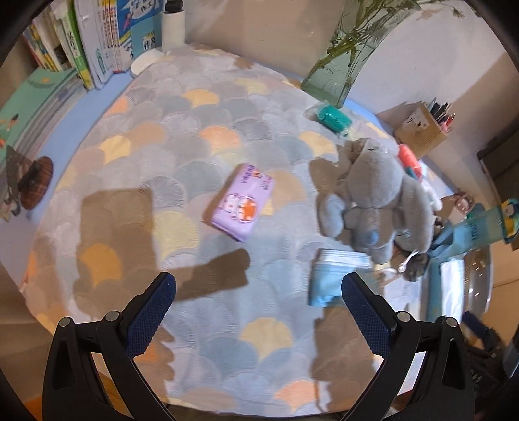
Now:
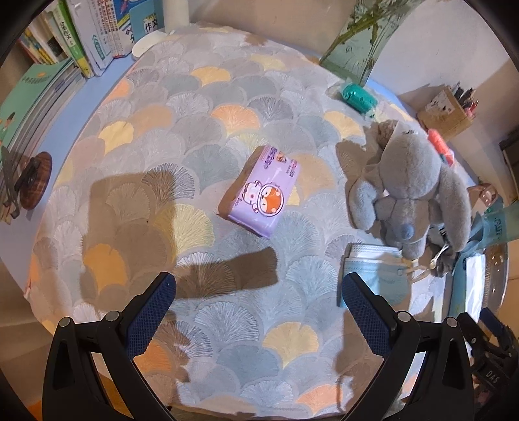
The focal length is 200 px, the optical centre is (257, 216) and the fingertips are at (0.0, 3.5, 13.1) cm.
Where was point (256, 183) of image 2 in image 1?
[235, 195]
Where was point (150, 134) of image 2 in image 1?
[146, 149]
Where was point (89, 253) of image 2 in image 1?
[87, 251]
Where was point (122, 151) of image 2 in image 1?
[120, 163]
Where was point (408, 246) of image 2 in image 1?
[375, 252]
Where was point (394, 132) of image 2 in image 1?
[363, 149]
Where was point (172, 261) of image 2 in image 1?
[161, 260]
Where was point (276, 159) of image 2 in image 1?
[253, 175]
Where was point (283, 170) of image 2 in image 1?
[259, 184]
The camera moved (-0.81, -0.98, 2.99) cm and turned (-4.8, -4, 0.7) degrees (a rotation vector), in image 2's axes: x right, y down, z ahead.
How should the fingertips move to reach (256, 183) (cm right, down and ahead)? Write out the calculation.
In image 1: (235, 195)
Lens distortion: small
With the camera's turn undone = (235, 195) rotated by (4.8, 4, -0.7) degrees = (249, 178)
Shift in x = 249 - 256 = -7 px, too small to triangulate
Depth by eye ≈ 17.0 cm
Right of the camera = (x - centre x) * depth / focal length = (256 - 257) * 17.0 / 200 = -0.1 cm
Down from the camera = (y - centre y) * depth / focal length = (183 - 216) * 17.0 / 200 = -2.8 cm
Offset = (right, down, depth) - fingertips = (-0.1, -2.8, 17.0) - (0.0, 3.5, 13.1) = (-0.1, -6.3, 3.9) cm
Between the fingers? no
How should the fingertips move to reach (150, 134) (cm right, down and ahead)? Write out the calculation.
In image 1: (146, 149)
Lens distortion: too large to triangulate
Depth by eye ≈ 18.6 cm
Right of the camera ≈ -11.9 cm
Down from the camera ≈ -9.2 cm
Offset = (right, down, depth) - fingertips = (-11.9, -9.2, 18.6) - (0.0, 3.5, 13.1) = (-11.9, -12.7, 5.5) cm
Between the fingers? no
